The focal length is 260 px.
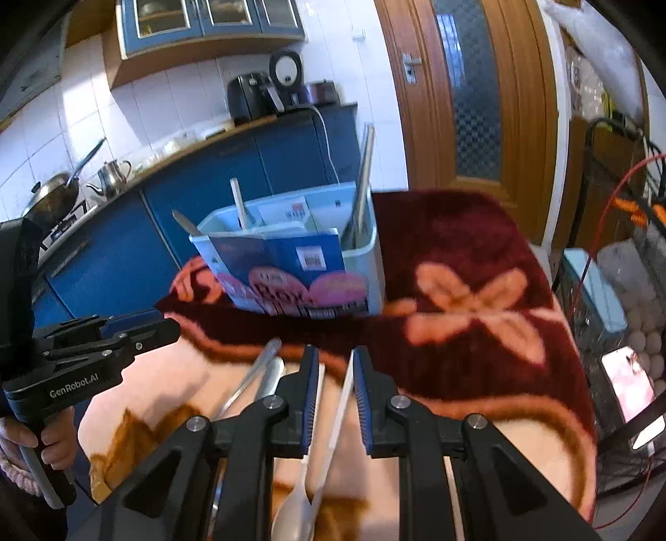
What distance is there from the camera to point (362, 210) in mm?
221

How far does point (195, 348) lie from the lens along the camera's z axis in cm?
26.3

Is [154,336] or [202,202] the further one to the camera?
[202,202]

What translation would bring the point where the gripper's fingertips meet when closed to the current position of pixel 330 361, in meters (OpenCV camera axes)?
(-0.004, 0.028, 0.090)

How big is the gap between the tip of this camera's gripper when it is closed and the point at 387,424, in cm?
5.8

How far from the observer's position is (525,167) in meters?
0.921

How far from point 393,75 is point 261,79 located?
26.61 inches

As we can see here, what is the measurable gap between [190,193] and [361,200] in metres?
0.697

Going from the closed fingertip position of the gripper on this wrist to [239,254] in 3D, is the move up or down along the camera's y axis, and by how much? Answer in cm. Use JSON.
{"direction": "up", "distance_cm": 6.6}

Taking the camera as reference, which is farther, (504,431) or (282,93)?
(282,93)

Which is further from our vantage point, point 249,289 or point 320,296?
point 249,289

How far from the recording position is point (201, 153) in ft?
2.141

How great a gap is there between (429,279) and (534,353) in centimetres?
14.6

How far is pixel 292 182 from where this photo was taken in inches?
40.97

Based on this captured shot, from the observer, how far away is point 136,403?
0.214m

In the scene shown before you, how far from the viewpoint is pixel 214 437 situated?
2.49 inches

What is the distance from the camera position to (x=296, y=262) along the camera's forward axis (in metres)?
0.203

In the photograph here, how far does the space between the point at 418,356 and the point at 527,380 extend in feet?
0.335

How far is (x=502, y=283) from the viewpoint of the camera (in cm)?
24.8

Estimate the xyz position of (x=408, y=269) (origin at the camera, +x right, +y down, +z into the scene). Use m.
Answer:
(0.088, -0.022, 0.294)

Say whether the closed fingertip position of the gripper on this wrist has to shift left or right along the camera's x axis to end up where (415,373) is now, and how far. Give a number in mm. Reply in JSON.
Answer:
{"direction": "right", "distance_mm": 66}

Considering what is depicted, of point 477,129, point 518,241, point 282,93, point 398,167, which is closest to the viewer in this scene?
point 518,241

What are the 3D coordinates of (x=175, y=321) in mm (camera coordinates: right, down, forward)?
(-117, 25, 161)

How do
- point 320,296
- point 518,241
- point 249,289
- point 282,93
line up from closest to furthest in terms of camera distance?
point 320,296 < point 249,289 < point 518,241 < point 282,93

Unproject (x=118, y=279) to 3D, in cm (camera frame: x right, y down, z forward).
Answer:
(-61.7, -2.6, 53.7)

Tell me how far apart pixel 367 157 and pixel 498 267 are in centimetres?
20.0

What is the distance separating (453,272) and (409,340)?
11.1 centimetres
